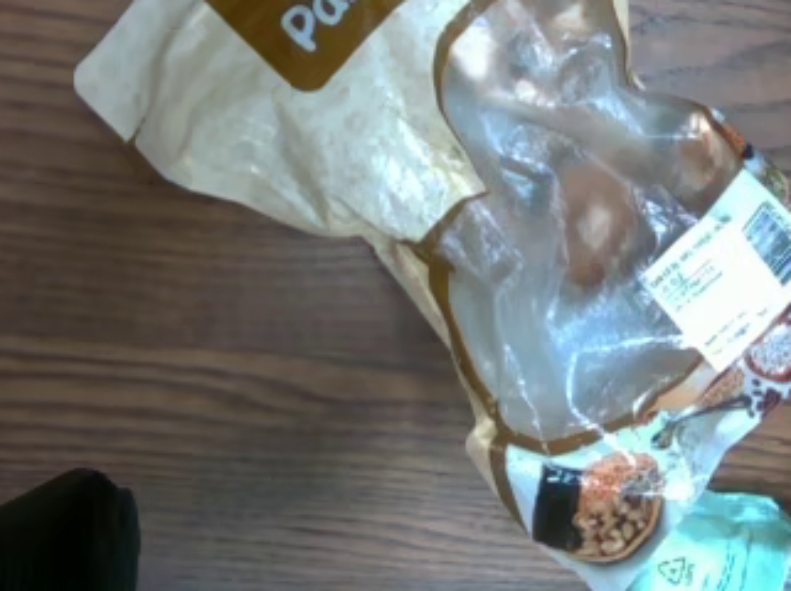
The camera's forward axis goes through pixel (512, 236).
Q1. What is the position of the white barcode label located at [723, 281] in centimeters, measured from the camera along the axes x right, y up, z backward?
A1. (6.2, -1.3, -23.3)

